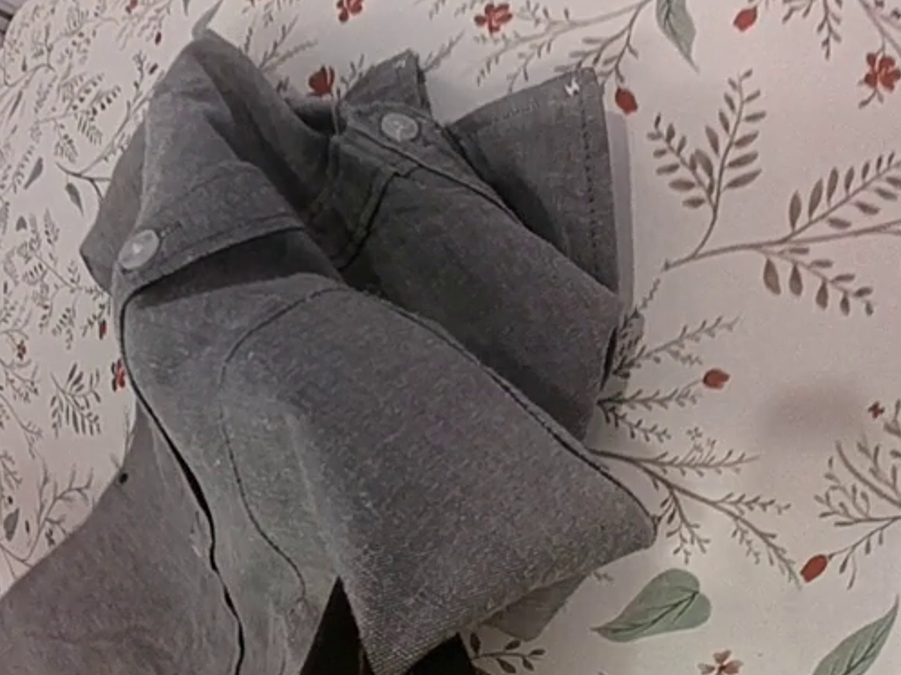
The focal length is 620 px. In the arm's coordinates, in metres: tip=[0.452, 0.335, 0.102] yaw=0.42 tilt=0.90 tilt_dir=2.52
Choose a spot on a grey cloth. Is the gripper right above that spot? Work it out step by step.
Grey cloth: pixel (333, 431)
Where the gripper would land: (552, 517)
Error right in the image ≈ -0.009 m
Error up in the image ≈ 0.026 m
Image right, in the arm's axes = (cos(yaw), sin(yaw)) = (cos(0.42), sin(0.42)) = (0.913, 0.408)
Image up, in the arm's axes = (-sin(yaw), cos(yaw)) = (-0.408, 0.913)
Move = error right · image right + error up · image up = -0.009 · (0.913, 0.408) + 0.026 · (-0.408, 0.913) = (-0.019, 0.020) m
New position = tip + move = (0.452, 0.335) + (-0.019, 0.020) = (0.433, 0.355) m
Distance to move = √((-0.019)² + 0.020²) = 0.028 m
Lined up (within 0.02 m)? 0.028 ≥ 0.02, so no
